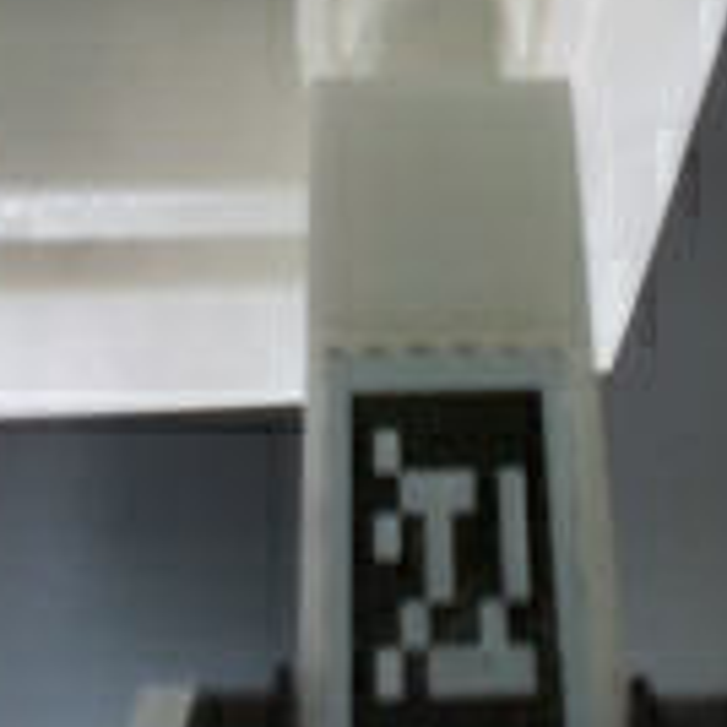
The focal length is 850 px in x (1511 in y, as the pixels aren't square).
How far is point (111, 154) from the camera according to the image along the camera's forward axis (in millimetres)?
133

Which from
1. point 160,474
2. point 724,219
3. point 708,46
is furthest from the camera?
point 160,474

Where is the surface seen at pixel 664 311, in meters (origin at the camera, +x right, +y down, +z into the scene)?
(0.073, -0.007, 0.204)

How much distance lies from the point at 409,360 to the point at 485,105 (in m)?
0.016

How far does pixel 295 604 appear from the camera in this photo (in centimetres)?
25.7

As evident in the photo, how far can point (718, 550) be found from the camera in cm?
26.5

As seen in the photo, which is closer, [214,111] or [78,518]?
[214,111]

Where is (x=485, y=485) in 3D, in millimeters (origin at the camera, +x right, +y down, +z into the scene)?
(11, 6, 75)

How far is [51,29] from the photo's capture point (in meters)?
0.141

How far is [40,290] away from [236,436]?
0.260 ft

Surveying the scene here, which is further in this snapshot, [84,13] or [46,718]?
[46,718]

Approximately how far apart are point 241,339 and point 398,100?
7.2 centimetres

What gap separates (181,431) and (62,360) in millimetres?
66

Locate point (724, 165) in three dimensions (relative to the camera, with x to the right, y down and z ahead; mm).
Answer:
(77, -24, 180)

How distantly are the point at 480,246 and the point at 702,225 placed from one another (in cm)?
12.9

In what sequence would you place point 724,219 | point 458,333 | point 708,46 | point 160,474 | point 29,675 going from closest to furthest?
point 458,333 → point 708,46 → point 724,219 → point 160,474 → point 29,675

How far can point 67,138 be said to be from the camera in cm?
13.3

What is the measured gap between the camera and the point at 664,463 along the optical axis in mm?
238

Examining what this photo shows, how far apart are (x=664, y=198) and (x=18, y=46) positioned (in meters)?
0.106

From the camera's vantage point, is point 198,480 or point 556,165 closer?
point 556,165

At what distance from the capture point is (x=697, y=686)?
0.316 meters

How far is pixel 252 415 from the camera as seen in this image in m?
0.211

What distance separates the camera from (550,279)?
0.258 feet
